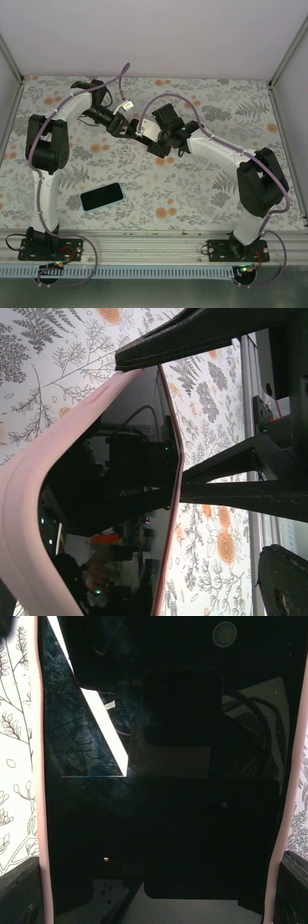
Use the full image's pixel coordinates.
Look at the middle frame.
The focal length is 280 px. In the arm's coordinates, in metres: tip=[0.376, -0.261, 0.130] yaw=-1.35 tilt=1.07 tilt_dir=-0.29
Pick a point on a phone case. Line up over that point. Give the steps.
Phone case: pixel (15, 500)
Going straight down, the gripper lands at: (15, 575)
Error right in the image: about -0.052 m
Error up in the image: about 0.005 m
Image right, in the arm's axes = (cos(yaw), sin(yaw)) = (cos(-1.35), sin(-1.35)) = (0.219, -0.976)
Image up, in the arm's axes = (-sin(yaw), cos(yaw)) = (0.976, 0.219)
Move = error right * image right + error up * image up = -0.052 * (0.219, -0.976) + 0.005 * (0.976, 0.219) = (-0.007, 0.052) m
Target = tip + move = (0.376, -0.261) + (-0.007, 0.052) = (0.369, -0.209) m
Length of the move = sqrt((-0.007)^2 + 0.052^2) = 0.052 m
Lined up before moving (within 0.02 m)? 0.052 >= 0.02, so no
